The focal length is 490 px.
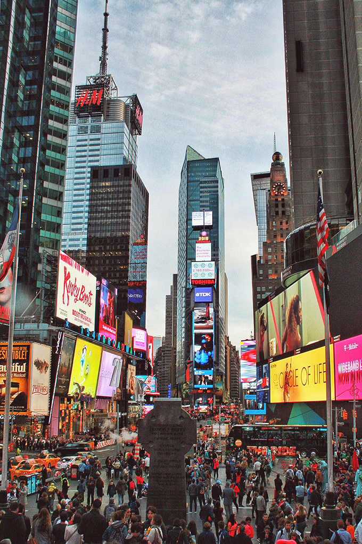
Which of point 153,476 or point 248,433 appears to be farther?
point 248,433

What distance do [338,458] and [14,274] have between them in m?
22.6

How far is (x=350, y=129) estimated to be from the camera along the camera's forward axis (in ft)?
193

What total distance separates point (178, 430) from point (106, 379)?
189 ft

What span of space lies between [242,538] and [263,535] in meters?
3.63

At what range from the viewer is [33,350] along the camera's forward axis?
1954 inches

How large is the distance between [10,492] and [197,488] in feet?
23.2

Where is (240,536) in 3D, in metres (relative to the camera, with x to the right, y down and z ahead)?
(1.22, 5.44, 10.14)

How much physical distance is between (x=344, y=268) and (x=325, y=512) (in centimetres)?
3858

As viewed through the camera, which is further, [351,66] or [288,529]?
[351,66]

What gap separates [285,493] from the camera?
20.5 metres

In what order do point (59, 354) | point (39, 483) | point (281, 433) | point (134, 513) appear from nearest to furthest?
point (134, 513) → point (39, 483) → point (281, 433) → point (59, 354)

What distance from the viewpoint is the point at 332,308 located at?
51.1 metres

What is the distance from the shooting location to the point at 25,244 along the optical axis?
3098 inches

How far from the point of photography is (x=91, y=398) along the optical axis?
66.6 meters

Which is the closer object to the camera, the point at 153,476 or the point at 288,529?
the point at 288,529

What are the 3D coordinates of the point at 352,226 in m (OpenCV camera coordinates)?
(17.34, -4.62, 49.78)

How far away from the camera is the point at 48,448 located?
3934 centimetres

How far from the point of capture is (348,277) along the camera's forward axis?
4722 cm

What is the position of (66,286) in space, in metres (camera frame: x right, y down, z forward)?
(-13.40, 1.75, 57.84)

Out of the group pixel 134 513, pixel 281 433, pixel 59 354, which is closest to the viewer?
pixel 134 513

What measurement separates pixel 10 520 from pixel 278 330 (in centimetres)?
6914

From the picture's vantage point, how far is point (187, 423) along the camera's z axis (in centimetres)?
1535
